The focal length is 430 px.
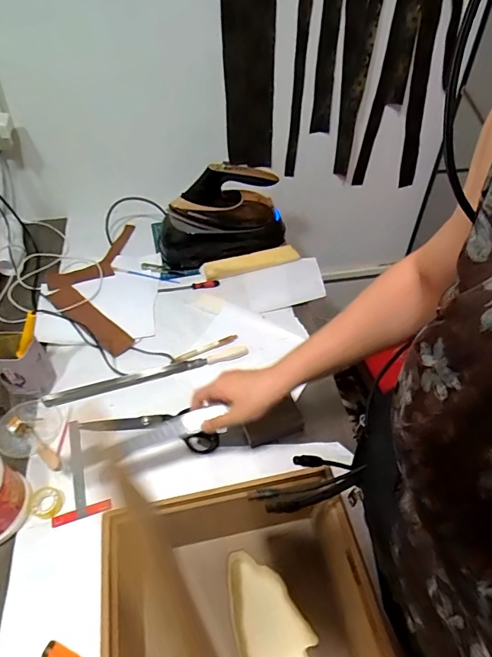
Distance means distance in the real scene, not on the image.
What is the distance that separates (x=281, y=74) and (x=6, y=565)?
1.065m

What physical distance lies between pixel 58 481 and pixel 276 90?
927 mm

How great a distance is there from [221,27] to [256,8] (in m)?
0.085

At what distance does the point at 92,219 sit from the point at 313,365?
865 millimetres

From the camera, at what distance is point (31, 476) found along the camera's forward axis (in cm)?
65.2

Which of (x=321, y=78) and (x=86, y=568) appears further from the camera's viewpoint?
(x=321, y=78)

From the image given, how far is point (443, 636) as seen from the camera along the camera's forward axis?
0.302 m

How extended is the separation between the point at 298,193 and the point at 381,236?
32.2 centimetres

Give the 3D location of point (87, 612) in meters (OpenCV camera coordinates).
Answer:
(-0.202, 0.362, 0.548)

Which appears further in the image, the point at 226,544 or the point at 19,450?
the point at 19,450

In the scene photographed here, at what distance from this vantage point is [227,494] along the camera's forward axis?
18.35 inches

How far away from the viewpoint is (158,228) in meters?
1.046

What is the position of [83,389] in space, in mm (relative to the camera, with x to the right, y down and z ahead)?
(-282, 105, 744)

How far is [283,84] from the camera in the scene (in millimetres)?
998

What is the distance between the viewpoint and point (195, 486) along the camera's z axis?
0.662 metres

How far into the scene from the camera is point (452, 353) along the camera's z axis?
23.3 cm

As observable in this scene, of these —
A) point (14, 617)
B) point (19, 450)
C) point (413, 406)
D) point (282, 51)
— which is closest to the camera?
point (413, 406)

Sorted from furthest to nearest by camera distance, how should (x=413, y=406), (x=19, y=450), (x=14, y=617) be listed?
(x=19, y=450), (x=14, y=617), (x=413, y=406)

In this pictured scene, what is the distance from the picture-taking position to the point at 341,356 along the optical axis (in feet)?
1.681

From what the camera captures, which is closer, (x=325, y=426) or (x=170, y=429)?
(x=170, y=429)

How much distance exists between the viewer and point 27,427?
705 millimetres

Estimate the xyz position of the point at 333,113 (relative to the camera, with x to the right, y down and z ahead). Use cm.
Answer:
(21.4, -52.3, 104.7)

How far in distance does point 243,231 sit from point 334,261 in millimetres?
462
